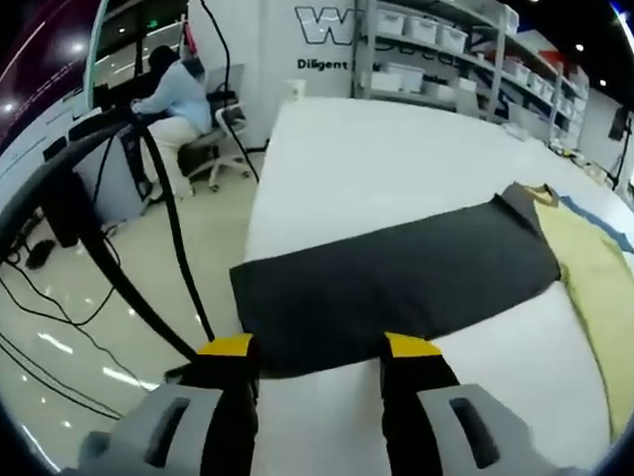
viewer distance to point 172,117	1.3 m
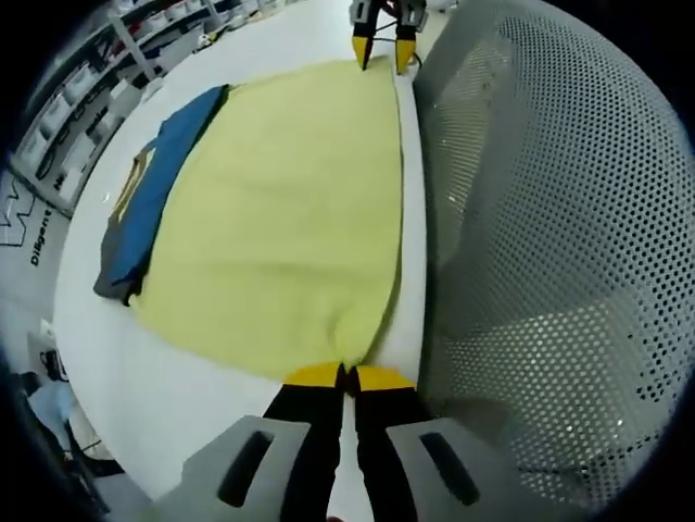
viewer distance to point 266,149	0.2 m
